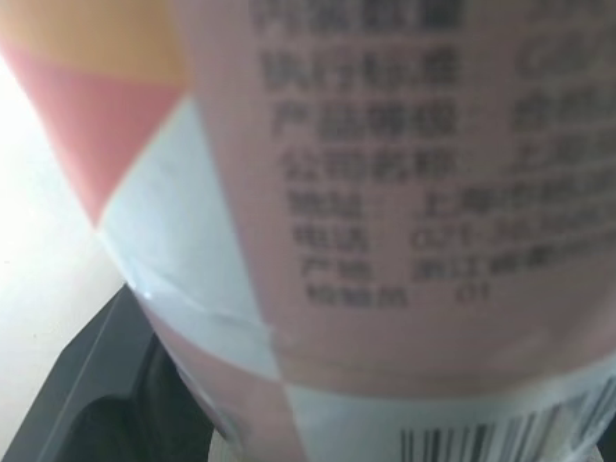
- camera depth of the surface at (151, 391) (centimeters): 6.2
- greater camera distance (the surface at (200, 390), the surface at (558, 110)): surface at (200, 390)
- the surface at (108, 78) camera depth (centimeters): 4.5
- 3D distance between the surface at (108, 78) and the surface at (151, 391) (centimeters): 3.5
